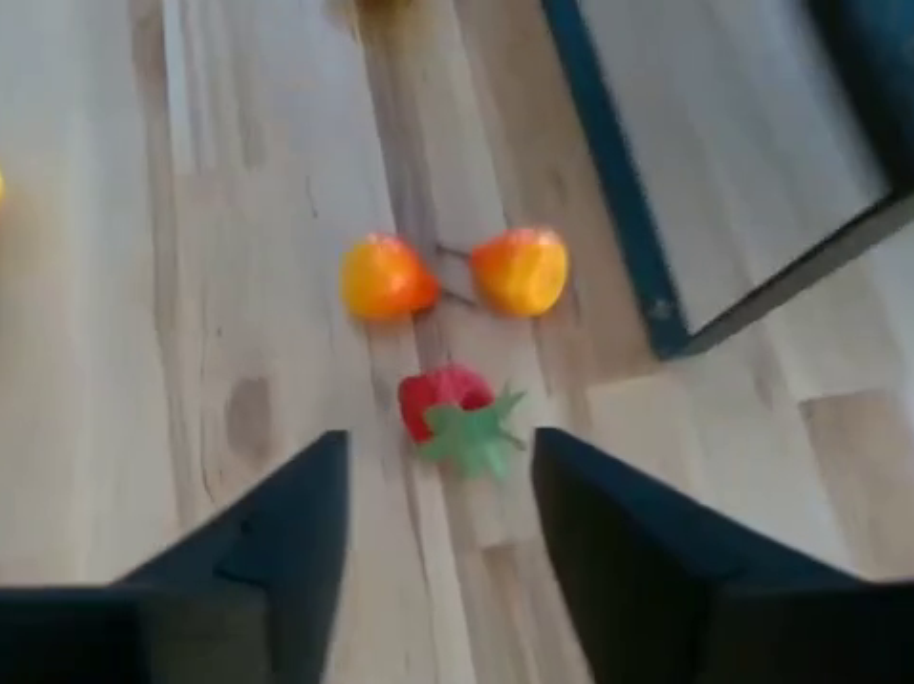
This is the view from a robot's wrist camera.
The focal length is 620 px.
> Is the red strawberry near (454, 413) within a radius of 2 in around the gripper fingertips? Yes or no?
no
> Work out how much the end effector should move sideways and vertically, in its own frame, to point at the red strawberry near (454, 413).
right: 0.3 in / down: 1.3 in
